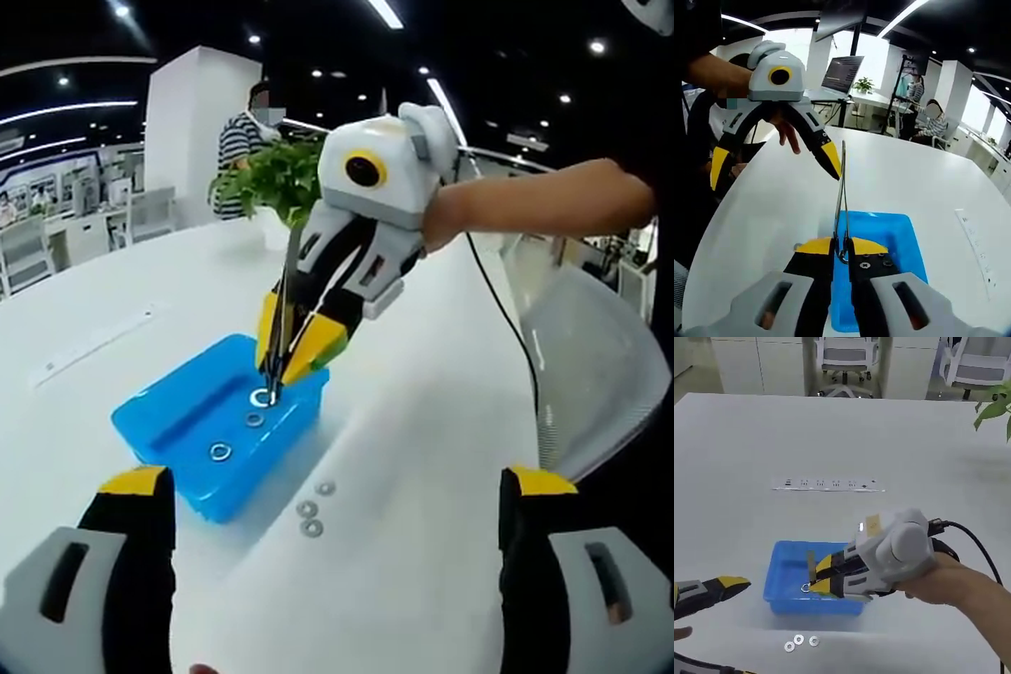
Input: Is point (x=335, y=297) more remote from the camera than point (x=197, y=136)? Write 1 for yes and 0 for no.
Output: 0
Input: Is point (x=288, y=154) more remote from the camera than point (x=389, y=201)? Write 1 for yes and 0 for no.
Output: 1
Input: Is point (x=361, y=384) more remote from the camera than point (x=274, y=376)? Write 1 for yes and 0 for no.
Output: 1
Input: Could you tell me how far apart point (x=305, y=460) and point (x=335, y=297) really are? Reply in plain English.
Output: It's about 5.8 inches.
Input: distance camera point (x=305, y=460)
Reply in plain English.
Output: Approximately 9.7 inches.
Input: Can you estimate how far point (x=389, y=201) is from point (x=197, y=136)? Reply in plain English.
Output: About 131.0 inches apart.
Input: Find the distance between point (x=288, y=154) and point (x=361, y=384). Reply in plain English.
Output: Around 25.0 inches.
